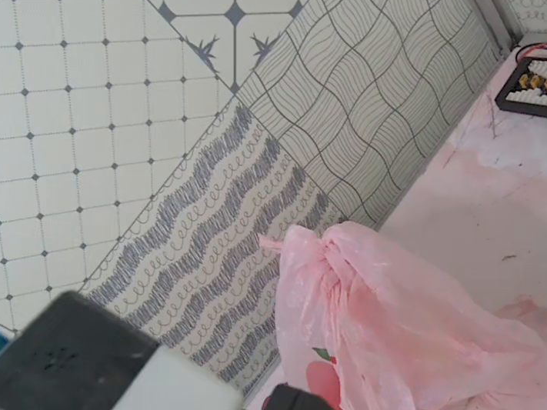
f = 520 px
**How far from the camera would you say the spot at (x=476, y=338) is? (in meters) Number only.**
0.423

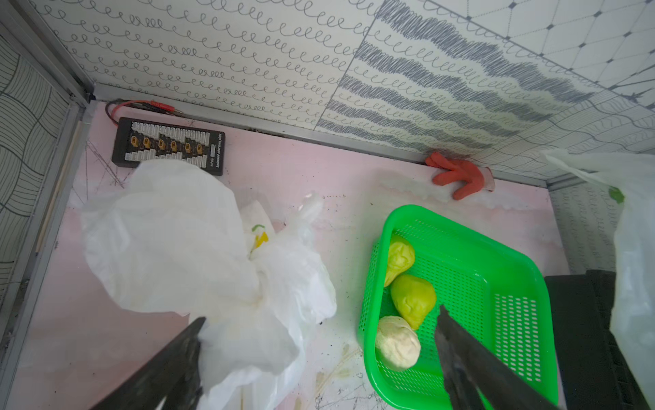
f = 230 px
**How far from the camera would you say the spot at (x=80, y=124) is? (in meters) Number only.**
0.345

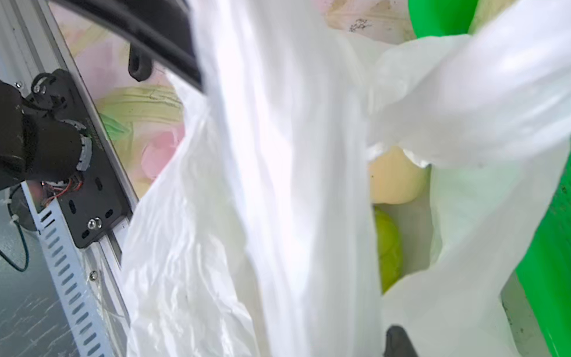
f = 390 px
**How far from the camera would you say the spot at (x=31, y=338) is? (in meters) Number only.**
0.493

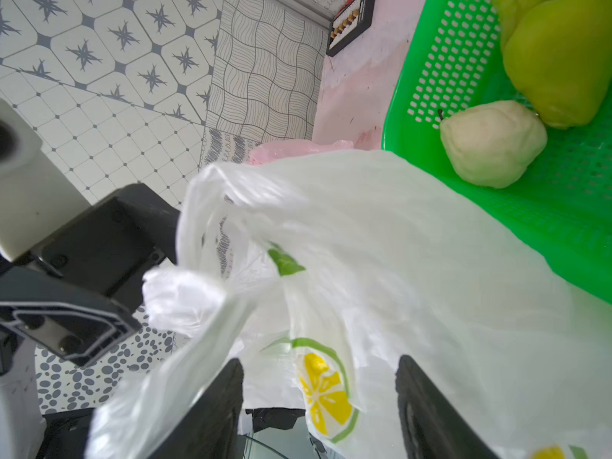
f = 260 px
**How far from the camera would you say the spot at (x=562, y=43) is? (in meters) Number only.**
0.170

